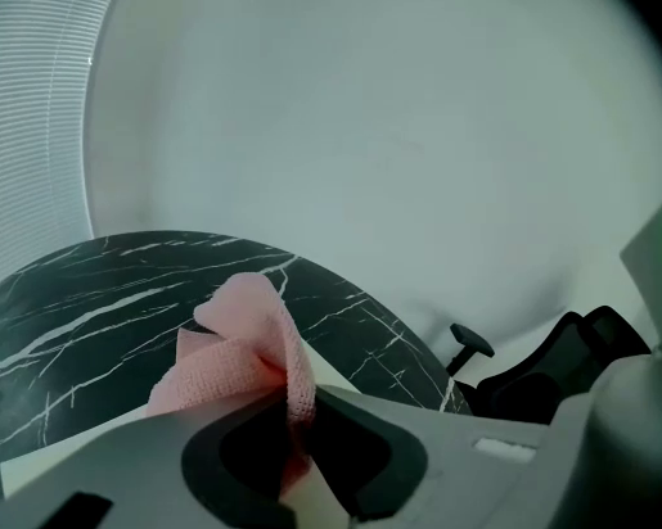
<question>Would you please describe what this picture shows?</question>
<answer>A gripper holds a pink textured cloth over a black table with white marble-like veins, with a pale wall behind it, blinds on the left and a black chair on the right.</answer>
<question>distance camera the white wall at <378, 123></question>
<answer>508 mm</answer>
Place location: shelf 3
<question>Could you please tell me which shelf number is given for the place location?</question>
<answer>The place location is shelf 3.</answer>
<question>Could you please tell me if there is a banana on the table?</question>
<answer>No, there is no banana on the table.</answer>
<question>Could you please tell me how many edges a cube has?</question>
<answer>A cube has 12 edges.</answer>
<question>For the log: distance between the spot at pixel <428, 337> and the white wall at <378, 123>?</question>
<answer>768 mm</answer>
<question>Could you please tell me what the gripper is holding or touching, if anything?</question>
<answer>The gripper is holding a pink cloth.</answer>
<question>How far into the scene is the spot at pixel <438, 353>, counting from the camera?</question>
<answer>749 mm</answer>
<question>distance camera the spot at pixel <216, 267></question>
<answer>293 mm</answer>
